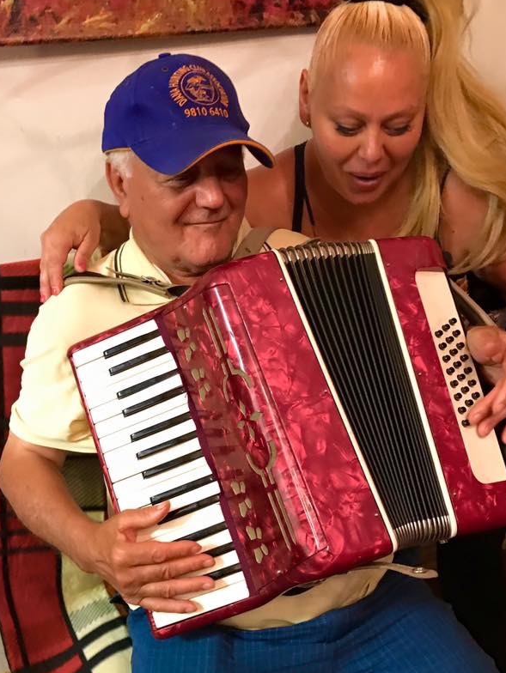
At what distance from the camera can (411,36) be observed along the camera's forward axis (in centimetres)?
115

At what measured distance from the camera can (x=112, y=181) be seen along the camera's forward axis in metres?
1.11

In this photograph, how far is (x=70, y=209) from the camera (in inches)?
48.3

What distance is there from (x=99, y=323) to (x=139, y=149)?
0.93 feet

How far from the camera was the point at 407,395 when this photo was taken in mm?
930

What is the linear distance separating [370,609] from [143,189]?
0.78 m

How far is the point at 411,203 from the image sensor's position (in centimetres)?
134

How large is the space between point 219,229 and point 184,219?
0.06 meters

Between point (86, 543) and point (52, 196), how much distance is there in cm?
74

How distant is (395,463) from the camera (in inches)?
35.2

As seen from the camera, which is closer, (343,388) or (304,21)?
(343,388)

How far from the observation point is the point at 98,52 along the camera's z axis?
134cm

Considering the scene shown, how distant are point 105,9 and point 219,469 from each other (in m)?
0.90

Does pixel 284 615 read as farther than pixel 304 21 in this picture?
No

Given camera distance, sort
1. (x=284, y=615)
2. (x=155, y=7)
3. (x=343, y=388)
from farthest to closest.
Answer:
(x=155, y=7) > (x=284, y=615) > (x=343, y=388)

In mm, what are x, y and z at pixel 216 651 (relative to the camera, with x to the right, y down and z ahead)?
(-57, 483, 1037)

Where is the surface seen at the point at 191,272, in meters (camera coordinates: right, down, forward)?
(-0.10, -0.11, 1.12)

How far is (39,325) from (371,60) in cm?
71

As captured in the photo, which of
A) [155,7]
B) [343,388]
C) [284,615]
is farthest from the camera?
[155,7]

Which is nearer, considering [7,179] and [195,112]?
[195,112]

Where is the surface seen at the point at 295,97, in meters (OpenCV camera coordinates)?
(0.10, -0.56, 1.57)

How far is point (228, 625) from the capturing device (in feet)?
3.56

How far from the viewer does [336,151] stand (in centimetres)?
122
